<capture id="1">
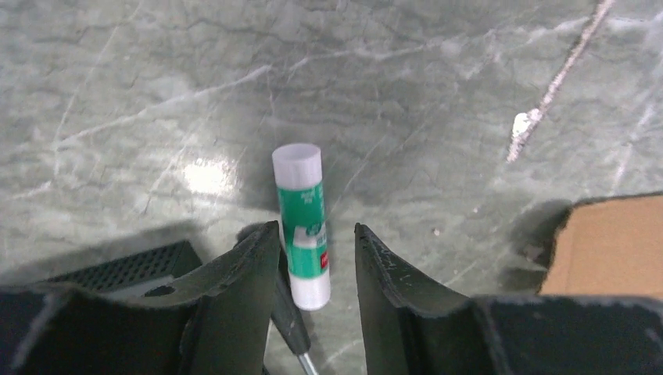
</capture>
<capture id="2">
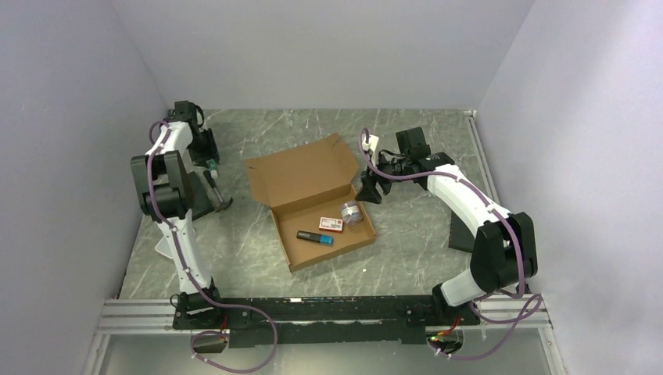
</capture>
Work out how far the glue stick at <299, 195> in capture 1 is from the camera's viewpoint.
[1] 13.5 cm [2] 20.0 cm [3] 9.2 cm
1
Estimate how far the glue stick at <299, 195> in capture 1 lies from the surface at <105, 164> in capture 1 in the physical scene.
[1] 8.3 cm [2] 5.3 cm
1
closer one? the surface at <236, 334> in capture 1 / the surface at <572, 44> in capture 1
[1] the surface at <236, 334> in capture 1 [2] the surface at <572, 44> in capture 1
1
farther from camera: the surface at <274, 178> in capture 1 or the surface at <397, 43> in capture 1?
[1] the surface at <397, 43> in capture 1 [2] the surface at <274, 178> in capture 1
2
